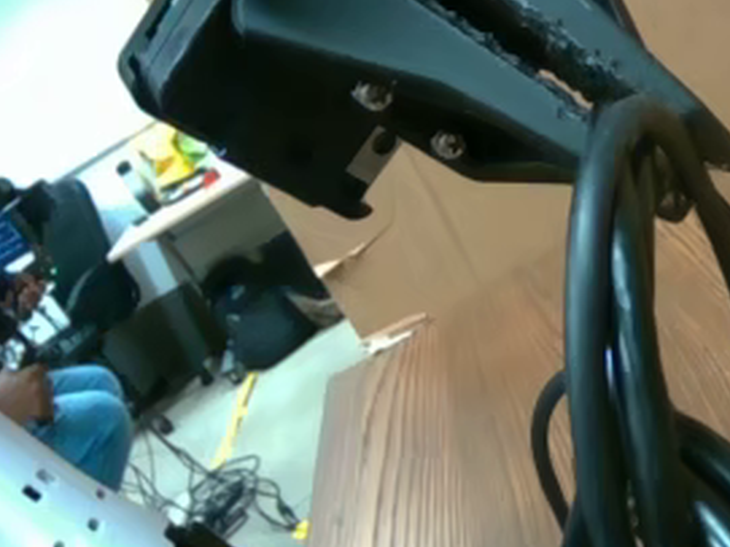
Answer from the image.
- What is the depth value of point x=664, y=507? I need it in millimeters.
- Approximately 78 mm.
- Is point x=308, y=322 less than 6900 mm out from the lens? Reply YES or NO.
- YES
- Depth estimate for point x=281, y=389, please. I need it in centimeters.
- Somewhere near 366.1 cm.
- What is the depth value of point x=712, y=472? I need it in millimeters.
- Looks like 80 mm.
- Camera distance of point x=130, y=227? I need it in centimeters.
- Estimated at 451.0 cm.
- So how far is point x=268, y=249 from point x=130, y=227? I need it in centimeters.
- Looks like 80.4 cm.
